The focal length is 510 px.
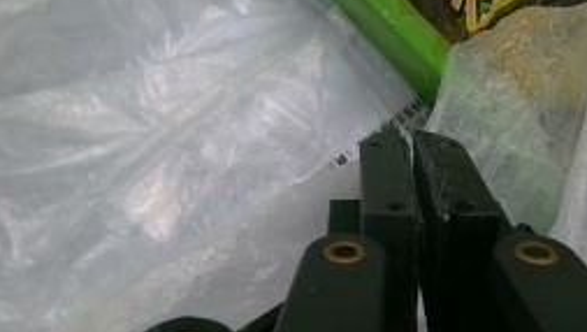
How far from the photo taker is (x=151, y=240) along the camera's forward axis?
98mm

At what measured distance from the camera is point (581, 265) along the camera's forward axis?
6.4 centimetres

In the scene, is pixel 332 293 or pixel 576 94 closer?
pixel 332 293

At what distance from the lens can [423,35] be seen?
4.99 inches

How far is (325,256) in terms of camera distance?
0.071m

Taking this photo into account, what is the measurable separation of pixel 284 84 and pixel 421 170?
38mm

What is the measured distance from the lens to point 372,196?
3.20 inches

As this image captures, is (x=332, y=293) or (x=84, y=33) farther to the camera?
(x=84, y=33)

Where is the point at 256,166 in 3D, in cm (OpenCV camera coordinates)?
(-0.7, 0.0, 10.6)

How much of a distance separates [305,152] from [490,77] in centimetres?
4.7

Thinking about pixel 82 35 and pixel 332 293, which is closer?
pixel 332 293

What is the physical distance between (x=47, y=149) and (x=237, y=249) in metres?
0.053

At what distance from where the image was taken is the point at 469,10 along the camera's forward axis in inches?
5.37

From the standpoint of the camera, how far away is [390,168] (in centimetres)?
9.0

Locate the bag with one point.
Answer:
[98, 121]

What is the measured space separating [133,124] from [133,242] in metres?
0.023

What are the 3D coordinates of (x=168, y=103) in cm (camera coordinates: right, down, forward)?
(-2.5, -1.3, 10.5)

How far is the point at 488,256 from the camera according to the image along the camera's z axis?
0.243ft
